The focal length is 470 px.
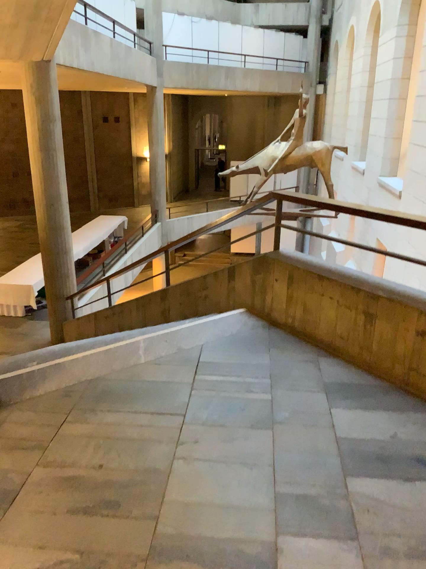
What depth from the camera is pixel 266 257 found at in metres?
3.61

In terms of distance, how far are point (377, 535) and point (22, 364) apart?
2.08 metres

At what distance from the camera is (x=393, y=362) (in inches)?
109

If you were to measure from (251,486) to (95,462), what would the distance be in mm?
699

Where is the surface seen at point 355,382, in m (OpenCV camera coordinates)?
(0.83, 0.61, 2.76)

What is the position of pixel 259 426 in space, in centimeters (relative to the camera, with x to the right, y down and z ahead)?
(24, 74, 235)

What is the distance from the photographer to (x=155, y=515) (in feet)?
6.03

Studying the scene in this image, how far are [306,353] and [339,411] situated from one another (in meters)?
0.67

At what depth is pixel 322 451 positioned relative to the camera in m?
2.19

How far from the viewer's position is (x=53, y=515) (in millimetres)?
1846

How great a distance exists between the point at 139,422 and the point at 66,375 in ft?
2.19

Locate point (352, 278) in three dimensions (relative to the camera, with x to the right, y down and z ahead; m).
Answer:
(0.89, 0.00, 2.99)

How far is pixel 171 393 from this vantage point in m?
2.63

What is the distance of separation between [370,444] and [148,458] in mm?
1033

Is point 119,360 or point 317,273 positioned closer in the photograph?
point 119,360

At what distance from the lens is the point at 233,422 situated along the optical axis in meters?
2.39

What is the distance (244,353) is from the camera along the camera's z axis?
3.09 metres

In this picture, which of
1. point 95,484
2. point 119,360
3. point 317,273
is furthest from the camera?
point 317,273

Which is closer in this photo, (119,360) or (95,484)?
(95,484)

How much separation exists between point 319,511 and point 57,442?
1.23 meters

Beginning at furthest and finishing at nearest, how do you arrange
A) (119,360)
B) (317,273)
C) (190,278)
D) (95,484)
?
1. (190,278)
2. (317,273)
3. (119,360)
4. (95,484)

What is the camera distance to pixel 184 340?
325 cm
